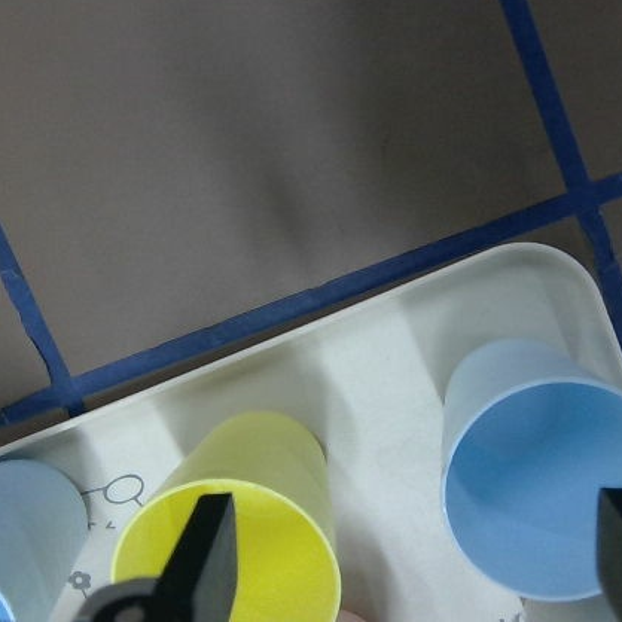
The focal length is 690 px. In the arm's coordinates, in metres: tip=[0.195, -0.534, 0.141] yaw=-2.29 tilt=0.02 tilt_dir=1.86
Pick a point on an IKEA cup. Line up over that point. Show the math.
IKEA cup: at (258, 457)
Spot straight below the gripper: (394, 356)
Offset right in the picture ≈ -0.050 m
Offset up in the picture ≈ -0.020 m
Picture right, in the arm's axes = (cos(yaw), sin(yaw)) = (cos(-2.29), sin(-2.29)) = (-0.659, -0.752)
Picture up, in the arm's axes = (-sin(yaw), cos(yaw)) = (0.752, -0.659)
Move = offset right × picture right + offset up × picture up = -0.050 × (-0.659, -0.752) + (-0.020) × (0.752, -0.659) = (0.018, 0.051) m
Target = tip + move = (0.195, -0.534) + (0.018, 0.051) = (0.213, -0.483) m
Distance to move = √(0.018² + 0.051²) = 0.054 m
Already lined up (within 0.02 m)? 0.054 ≥ 0.02, so no
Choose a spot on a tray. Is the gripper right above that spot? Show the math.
Tray: at (360, 375)
Spot straight below the gripper: (394, 356)
Offset right in the picture ≈ -0.015 m
Offset up in the picture ≈ -0.008 m
Picture right, in the arm's axes = (cos(yaw), sin(yaw)) = (cos(-2.29), sin(-2.29)) = (-0.659, -0.752)
Picture up, in the arm's axes = (-sin(yaw), cos(yaw)) = (0.752, -0.659)
Move = offset right × picture right + offset up × picture up = -0.015 × (-0.659, -0.752) + (-0.008) × (0.752, -0.659) = (0.004, 0.017) m
Target = tip + move = (0.195, -0.534) + (0.004, 0.017) = (0.199, -0.517) m
Distance to move = √(0.004² + 0.017²) = 0.017 m
Lined up (within 0.02 m)? 0.017 < 0.02, so yes
